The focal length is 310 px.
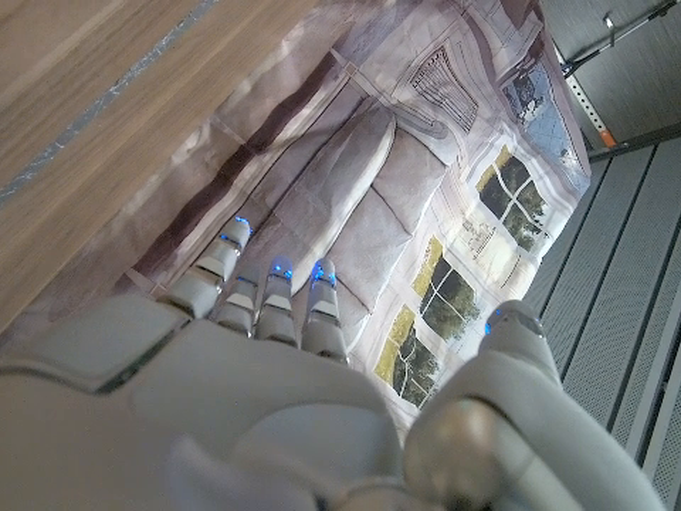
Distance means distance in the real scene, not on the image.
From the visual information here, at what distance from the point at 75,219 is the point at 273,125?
35.4cm

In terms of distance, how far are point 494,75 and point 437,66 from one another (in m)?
0.19

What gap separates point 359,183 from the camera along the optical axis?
0.62 metres

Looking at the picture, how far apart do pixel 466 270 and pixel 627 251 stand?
1266 millimetres

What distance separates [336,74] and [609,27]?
5.718 ft

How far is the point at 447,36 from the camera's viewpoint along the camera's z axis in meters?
0.80

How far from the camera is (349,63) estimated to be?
2.285 ft

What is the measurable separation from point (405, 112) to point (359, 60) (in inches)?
5.68

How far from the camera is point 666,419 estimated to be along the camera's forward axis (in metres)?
1.13

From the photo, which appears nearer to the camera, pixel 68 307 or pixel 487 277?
pixel 68 307

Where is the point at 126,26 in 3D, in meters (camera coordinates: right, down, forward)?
(-0.167, -0.165, 0.237)

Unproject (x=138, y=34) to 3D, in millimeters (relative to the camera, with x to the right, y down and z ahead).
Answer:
(-170, -170, 254)

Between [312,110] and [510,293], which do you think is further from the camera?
[510,293]

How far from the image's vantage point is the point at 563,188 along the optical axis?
0.99 meters

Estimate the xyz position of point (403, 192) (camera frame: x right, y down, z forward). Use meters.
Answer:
(0.128, -0.120, 0.676)

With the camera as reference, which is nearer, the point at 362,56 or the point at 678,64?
the point at 362,56

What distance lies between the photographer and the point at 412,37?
2.489 ft

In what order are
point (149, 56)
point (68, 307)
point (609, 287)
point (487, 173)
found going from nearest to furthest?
point (149, 56) < point (68, 307) < point (487, 173) < point (609, 287)

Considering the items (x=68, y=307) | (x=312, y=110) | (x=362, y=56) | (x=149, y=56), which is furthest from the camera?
(x=362, y=56)

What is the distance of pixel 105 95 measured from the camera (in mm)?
268

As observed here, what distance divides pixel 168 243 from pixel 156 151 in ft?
0.43

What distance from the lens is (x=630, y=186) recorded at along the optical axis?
1802 mm

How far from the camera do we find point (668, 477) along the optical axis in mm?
1040
